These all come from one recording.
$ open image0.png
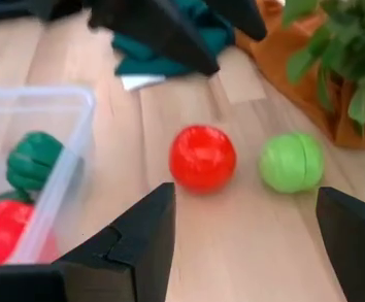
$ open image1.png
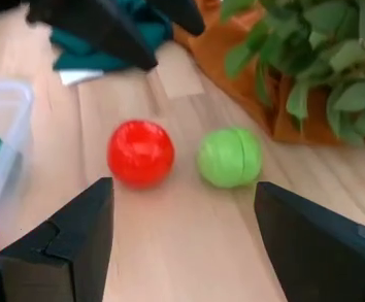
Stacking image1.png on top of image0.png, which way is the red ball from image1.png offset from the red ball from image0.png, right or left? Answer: Left
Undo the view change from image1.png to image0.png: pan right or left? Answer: Right
